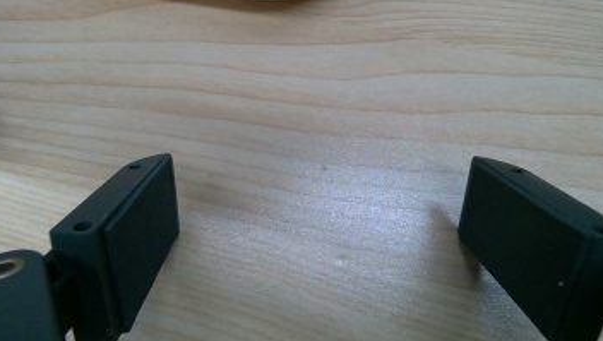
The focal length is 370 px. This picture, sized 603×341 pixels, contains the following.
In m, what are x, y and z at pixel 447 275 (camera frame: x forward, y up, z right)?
(0.098, -0.027, 0.038)

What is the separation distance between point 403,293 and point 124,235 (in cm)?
6.8

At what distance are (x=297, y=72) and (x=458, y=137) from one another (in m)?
0.056

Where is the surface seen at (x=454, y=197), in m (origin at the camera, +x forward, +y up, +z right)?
(0.108, -0.008, 0.044)

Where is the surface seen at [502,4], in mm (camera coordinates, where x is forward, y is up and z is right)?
(147, 65, 79)

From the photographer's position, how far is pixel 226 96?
0.121 m

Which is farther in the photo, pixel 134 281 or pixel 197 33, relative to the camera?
pixel 197 33

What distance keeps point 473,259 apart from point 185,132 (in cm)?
9.0

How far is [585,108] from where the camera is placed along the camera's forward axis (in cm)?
12.4

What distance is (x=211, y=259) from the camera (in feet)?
0.319

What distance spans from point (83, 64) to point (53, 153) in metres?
0.035

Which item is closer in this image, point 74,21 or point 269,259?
point 269,259

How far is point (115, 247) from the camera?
0.202ft

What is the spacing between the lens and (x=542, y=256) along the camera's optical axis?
6.4 cm

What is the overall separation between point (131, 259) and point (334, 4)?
0.119 meters

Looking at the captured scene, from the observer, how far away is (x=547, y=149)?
0.381ft

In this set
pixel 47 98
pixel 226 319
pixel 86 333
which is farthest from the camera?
pixel 47 98

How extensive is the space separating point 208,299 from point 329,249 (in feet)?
0.110

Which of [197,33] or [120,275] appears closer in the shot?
[120,275]

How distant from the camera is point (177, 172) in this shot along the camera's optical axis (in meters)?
0.108

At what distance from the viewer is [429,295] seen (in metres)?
0.095

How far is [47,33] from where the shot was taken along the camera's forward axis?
5.16 inches

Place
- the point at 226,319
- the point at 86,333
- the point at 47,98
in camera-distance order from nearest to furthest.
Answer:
the point at 86,333, the point at 226,319, the point at 47,98
